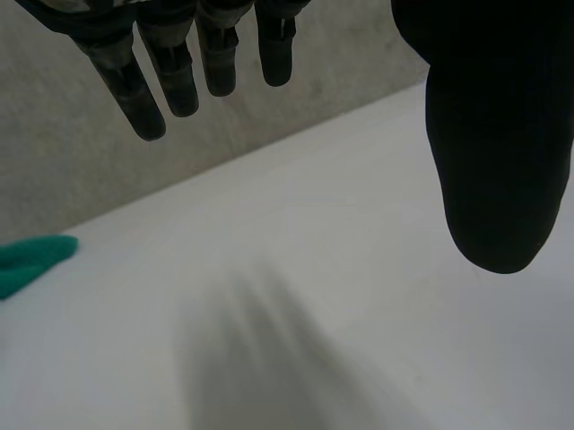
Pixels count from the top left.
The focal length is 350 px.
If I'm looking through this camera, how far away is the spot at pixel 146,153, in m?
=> About 0.659 m from the camera.
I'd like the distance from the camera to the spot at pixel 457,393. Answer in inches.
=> Estimated at 7.2 in.
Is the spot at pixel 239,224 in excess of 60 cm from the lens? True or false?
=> false
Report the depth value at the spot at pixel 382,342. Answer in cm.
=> It's 22.4 cm away.
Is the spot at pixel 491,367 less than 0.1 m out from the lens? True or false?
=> false
